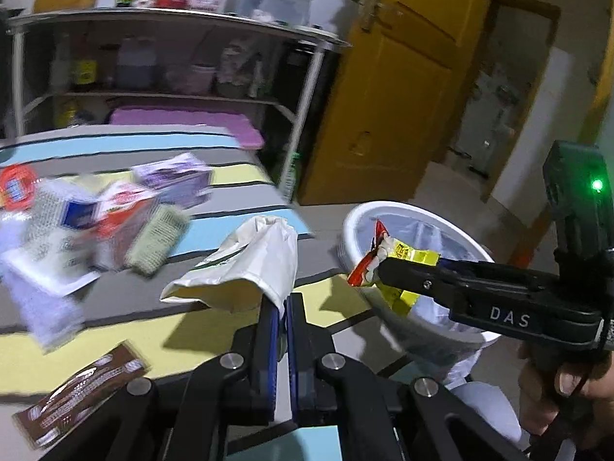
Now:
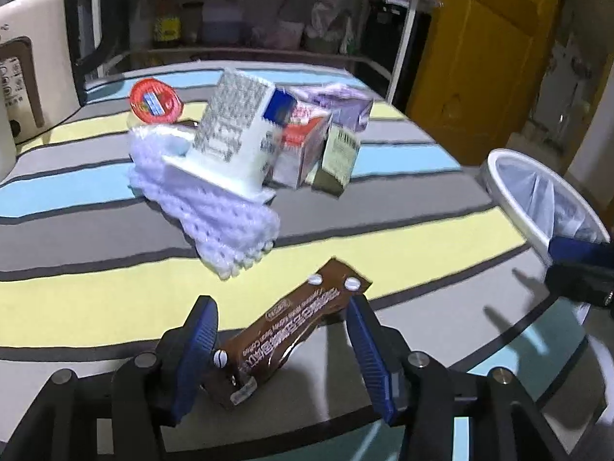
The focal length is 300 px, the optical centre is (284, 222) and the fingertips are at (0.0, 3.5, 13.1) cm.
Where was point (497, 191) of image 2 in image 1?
[345, 254]
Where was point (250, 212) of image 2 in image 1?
[53, 304]
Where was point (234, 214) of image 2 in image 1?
[44, 305]
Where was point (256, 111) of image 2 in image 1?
[55, 221]
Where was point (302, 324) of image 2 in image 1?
[84, 394]
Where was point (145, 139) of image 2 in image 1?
[6, 225]
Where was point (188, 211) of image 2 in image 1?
[24, 296]
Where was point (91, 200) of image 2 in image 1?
out of view
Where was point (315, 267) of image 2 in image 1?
[108, 349]
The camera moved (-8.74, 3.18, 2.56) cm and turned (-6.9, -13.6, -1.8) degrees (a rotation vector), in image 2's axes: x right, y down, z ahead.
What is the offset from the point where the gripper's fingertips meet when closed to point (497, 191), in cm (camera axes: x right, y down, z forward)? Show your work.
Match in image 1: (345, 254)
Lens distortion: too large to triangulate
Depth ≈ 24.9 cm
Right of the camera ≈ 21.9 cm
Down from the camera ≈ -3.2 cm
Offset = (right, down, depth) − fingertips = (21.9, -3.2, 24.9) − (0.0, 3.5, 13.1) = (21.9, -6.7, 11.8) cm
Between the fingers? no
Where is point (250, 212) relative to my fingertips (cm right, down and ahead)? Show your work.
Match in image 1: (53, 304)
Lens distortion: too large to triangulate
Depth ≈ 14.5 cm
Right of the camera = (x − centre x) × depth ÷ focal length = (250 − 284) × 14.5 ÷ 300 = -1.6 cm
Down from the camera = (y − centre y) × depth ÷ focal length = (212 − 222) × 14.5 ÷ 300 = -0.5 cm
Offset = (right, down, depth) − fingertips = (-1.6, -0.5, 14.5) − (0.0, 3.5, 13.1) = (-1.6, -4.0, 1.4) cm
Between the fingers? no
